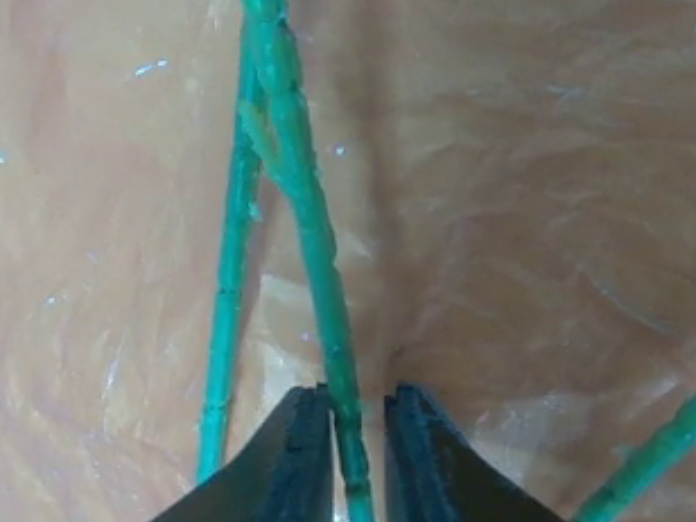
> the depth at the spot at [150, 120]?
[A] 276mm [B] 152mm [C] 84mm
B
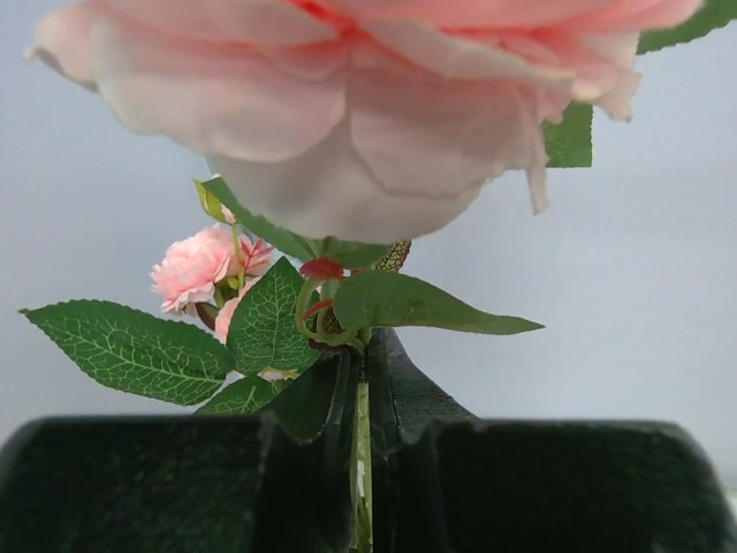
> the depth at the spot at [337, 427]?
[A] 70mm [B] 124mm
A
